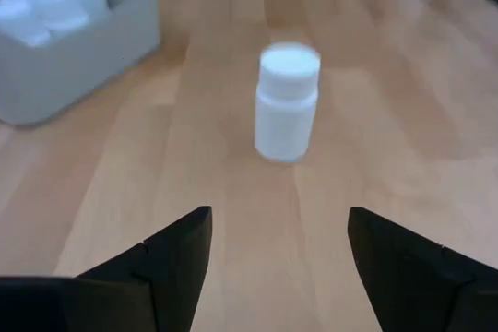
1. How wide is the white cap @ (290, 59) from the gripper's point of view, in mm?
My estimate is 33 millimetres.
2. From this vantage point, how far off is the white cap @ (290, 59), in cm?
It's roughly 17.6 centimetres from the lens.
